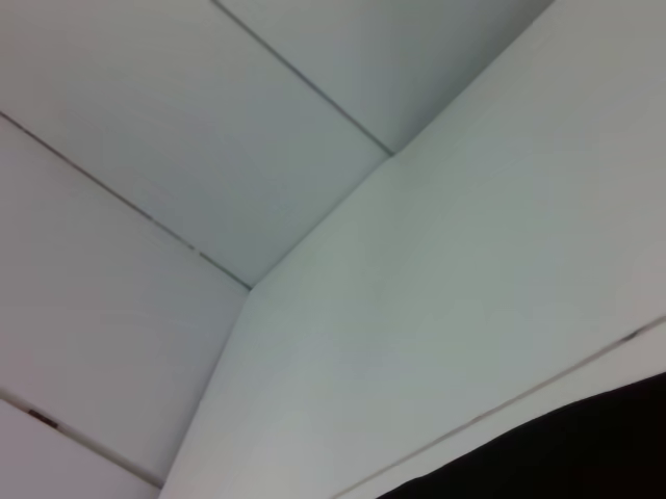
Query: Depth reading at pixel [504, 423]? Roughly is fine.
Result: 38 cm
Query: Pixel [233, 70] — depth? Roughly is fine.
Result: 89 cm
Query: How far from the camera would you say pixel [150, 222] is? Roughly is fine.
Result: 109 cm
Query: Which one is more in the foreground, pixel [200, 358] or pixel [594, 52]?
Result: pixel [594, 52]
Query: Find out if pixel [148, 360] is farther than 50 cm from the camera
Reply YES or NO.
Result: YES
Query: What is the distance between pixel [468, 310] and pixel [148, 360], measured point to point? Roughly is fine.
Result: 63 cm
